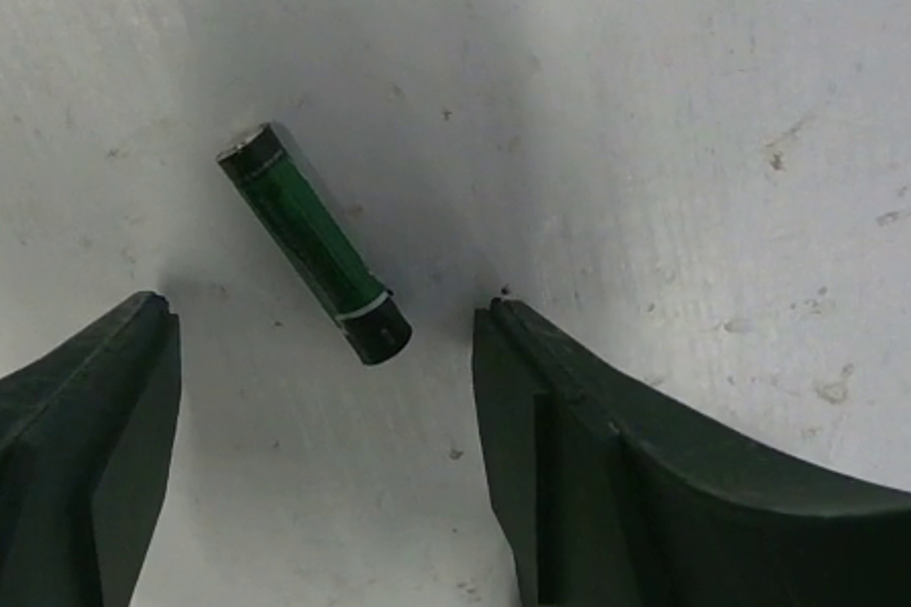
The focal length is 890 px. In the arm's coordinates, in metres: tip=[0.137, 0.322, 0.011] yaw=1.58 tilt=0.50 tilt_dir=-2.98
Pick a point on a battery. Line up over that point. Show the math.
Battery: at (255, 161)
Going straight down, the gripper lands at: (324, 314)
Error right in the picture ≈ -0.010 m
Error up in the picture ≈ 0.029 m
Picture right, in the arm's axes = (cos(yaw), sin(yaw)) = (cos(1.58), sin(1.58)) = (-0.009, 1.000)
Picture up, in the arm's axes = (-sin(yaw), cos(yaw)) = (-1.000, -0.009)
Move = error right · picture right + error up · picture up = -0.010 · (-0.009, 1.000) + 0.029 · (-1.000, -0.009) = (-0.029, -0.010) m
Target = tip + move = (0.137, 0.322) + (-0.029, -0.010) = (0.108, 0.312) m
Length of the move = √((-0.029)² + (-0.010)²) = 0.031 m
Already lined up (within 0.02 m)? 0.031 ≥ 0.02, so no
